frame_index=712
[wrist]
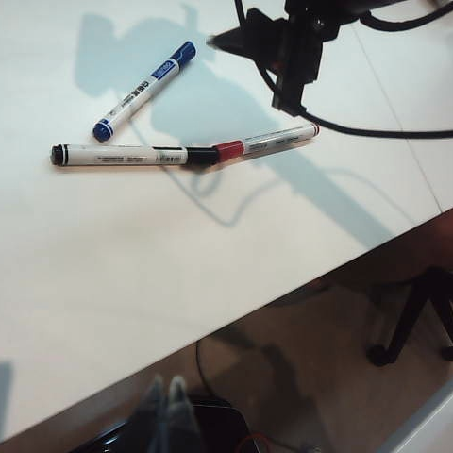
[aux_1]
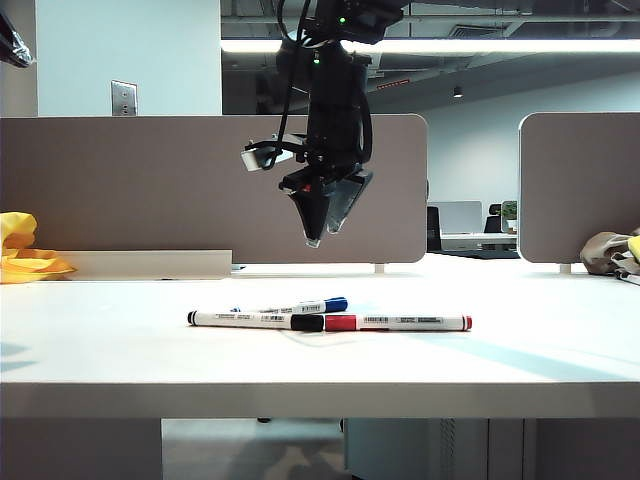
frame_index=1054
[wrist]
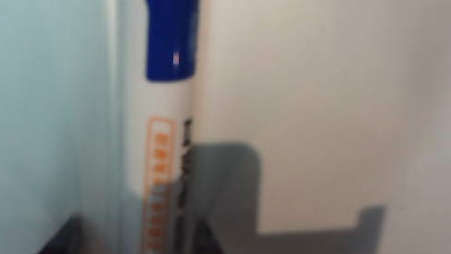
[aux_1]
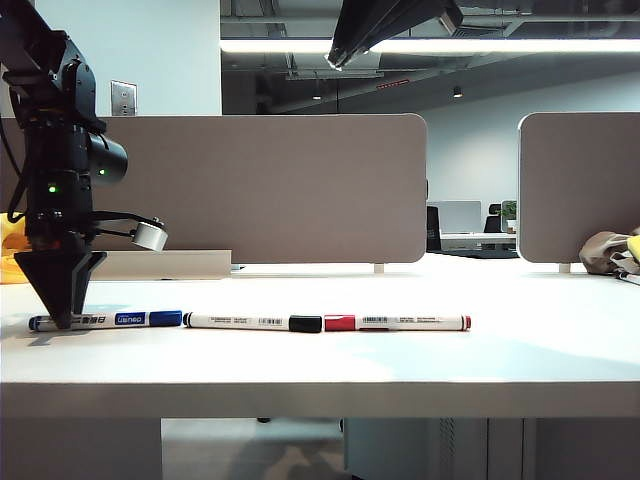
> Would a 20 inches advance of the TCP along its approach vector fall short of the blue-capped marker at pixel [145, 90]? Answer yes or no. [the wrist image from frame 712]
no
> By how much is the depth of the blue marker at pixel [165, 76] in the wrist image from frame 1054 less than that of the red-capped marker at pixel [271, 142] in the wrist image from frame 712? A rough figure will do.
14 inches
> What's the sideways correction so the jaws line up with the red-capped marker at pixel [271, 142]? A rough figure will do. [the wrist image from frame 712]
right 3 inches
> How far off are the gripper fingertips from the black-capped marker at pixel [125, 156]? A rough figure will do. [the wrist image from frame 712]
about 11 inches
